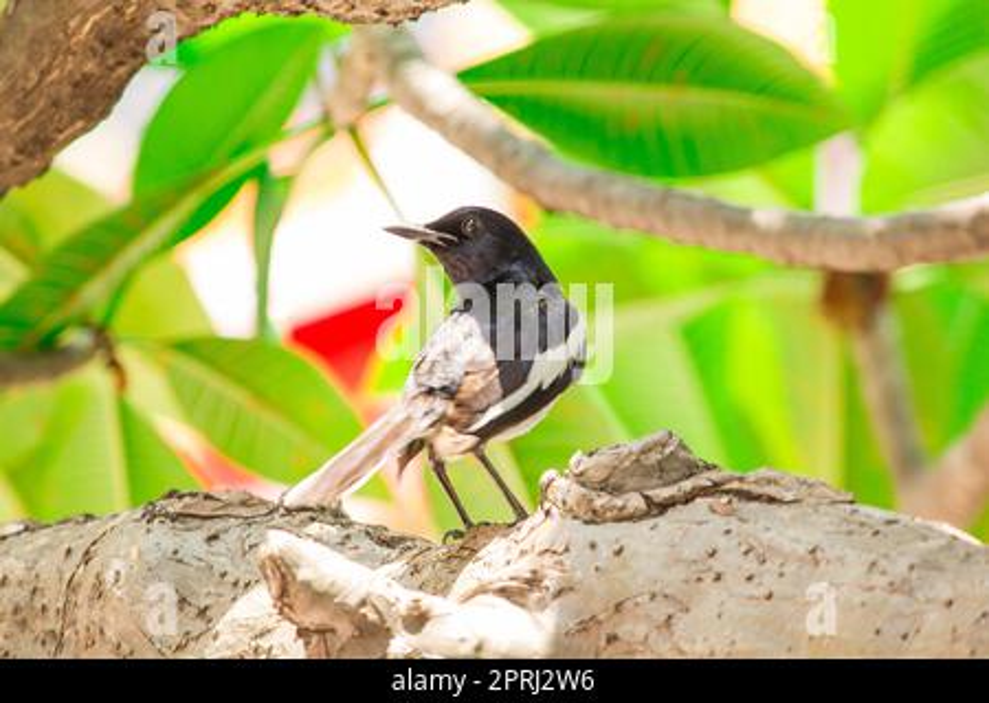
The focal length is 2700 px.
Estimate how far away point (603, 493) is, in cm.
117.5
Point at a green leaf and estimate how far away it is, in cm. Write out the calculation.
Pixel: (660, 95)
Edges: (462, 77), (840, 113)
Size in the image = √((840 − 462)² + (113 − 77)²) = 380 px
Actual size ≈ 22.6 cm
Distance from the camera = focal length × actual size ÷ size in the image = 2700 × 22.6 ÷ 380 = 160.6 cm
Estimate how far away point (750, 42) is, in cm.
162.4
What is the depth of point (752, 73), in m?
1.613
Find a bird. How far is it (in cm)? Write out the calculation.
Pixel: (469, 361)
Edges: (335, 504), (537, 251)
Size in the image = √((537 − 335)² + (504 − 251)²) = 324 px
Actual size ≈ 14.5 cm
Distance from the camera = focal length × actual size ÷ size in the image = 2700 × 14.5 ÷ 324 = 120.8 cm
